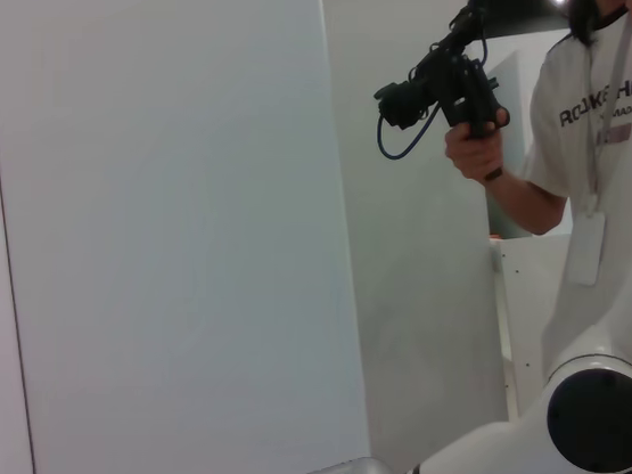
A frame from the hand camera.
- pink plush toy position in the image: Not in the image
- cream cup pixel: No cream cup in this image
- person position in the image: 594,108
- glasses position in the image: Not in the image
